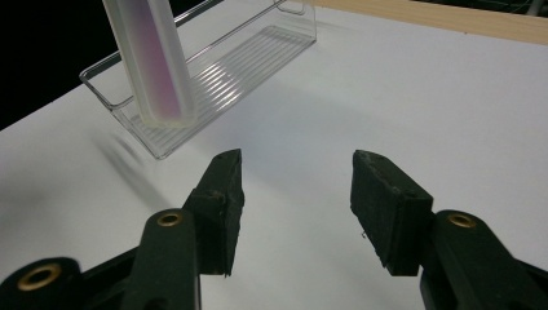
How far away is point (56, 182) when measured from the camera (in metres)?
0.29

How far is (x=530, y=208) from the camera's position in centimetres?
18.3

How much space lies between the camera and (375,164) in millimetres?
88

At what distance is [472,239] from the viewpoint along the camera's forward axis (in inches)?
2.40

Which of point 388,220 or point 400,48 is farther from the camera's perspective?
point 400,48

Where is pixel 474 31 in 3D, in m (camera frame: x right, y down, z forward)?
(0.248, -0.152, 0.344)

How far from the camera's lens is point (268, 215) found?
0.723 feet

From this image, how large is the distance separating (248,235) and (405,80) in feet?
0.71

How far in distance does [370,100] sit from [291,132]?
3.35 inches

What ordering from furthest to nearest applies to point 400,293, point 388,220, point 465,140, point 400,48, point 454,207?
point 400,48 > point 465,140 > point 454,207 > point 400,293 > point 388,220

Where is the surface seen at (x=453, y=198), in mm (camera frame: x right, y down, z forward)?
(128, 31, 198)

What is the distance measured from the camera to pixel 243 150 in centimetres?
27.0

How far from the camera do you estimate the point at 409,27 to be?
0.34 meters

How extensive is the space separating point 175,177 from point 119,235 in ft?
0.22

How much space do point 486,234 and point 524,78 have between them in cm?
27.7

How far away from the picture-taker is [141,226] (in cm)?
23.8

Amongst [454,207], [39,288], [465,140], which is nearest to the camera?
[39,288]

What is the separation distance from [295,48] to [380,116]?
16.1cm

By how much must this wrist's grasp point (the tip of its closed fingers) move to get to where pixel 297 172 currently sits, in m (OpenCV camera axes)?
(0.012, 0.009, 0.128)

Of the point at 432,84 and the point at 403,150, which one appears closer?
the point at 403,150

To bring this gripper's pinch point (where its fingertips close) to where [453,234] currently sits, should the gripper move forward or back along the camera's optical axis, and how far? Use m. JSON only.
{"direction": "back", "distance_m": 0.050}

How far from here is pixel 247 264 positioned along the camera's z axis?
0.20 meters

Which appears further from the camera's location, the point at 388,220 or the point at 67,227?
the point at 67,227

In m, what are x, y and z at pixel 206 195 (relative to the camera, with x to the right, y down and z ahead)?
(-0.018, 0.011, 0.073)

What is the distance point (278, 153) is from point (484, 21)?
324 mm

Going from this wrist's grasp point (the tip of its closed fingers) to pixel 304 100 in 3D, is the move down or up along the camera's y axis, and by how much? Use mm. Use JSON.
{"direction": "up", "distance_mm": 64}

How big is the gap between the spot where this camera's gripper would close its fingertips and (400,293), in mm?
117
